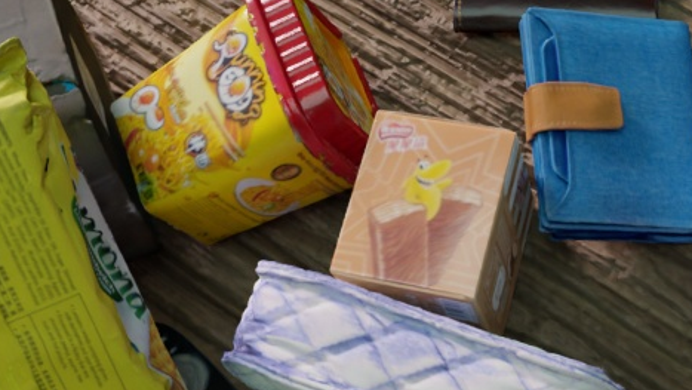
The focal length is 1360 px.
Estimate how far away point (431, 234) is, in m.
0.684
